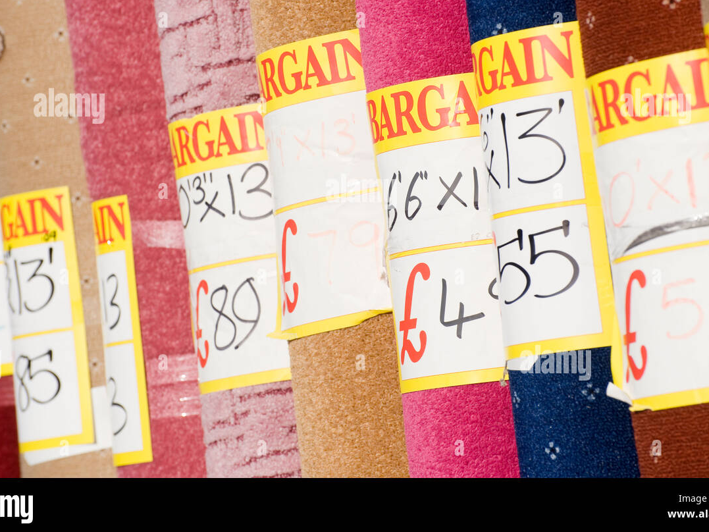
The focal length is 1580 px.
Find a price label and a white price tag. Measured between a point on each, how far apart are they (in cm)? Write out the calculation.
Price label: at (668, 234), depth ≈ 178.5 cm
White price tag: at (544, 191), depth ≈ 190.0 cm
Difference across the image ≈ 13.6 cm
Depth difference = 190.0 - 178.5 = 11.5 cm
Total distance = √(difference across the image² + depth difference²) = √(13.6² + 11.5²) = 17.8 cm
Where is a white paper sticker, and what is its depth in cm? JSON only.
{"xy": [437, 233], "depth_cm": 202.9}
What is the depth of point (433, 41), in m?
2.062
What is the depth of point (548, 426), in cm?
193.9
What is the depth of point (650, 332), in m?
1.790
